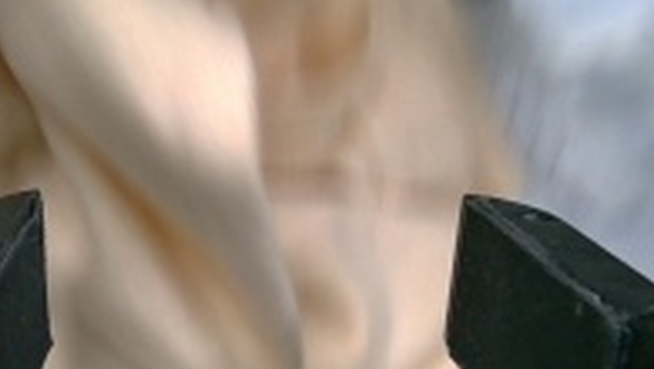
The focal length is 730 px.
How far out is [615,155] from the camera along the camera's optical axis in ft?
0.693

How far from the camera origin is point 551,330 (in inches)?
3.40

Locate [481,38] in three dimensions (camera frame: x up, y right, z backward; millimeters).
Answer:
(41, 42, -223)

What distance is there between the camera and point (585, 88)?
0.224 metres

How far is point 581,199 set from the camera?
0.653 ft

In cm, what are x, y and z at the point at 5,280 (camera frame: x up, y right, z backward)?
(-1.0, -3.5, -7.4)

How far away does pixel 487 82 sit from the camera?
0.700 feet

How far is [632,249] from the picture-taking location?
0.630 feet

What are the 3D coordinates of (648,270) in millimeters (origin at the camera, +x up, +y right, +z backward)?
(-21, 74, -189)

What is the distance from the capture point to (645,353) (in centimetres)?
7.7

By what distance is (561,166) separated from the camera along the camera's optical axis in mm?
204

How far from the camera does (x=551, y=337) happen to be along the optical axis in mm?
86

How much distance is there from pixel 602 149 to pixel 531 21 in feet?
0.152
